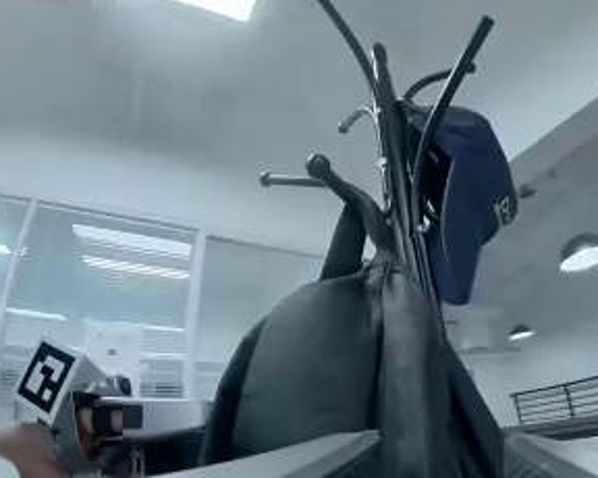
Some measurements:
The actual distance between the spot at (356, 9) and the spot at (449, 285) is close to two hundred twenty-five centimetres.
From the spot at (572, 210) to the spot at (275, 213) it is three hundred eighteen centimetres.
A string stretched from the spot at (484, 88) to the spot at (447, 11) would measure seventy-three centimetres.
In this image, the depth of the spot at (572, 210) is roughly two hundred sixty-five centimetres.
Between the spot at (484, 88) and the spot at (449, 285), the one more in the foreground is the spot at (449, 285).
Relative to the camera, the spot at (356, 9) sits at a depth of one hundred ninety centimetres.
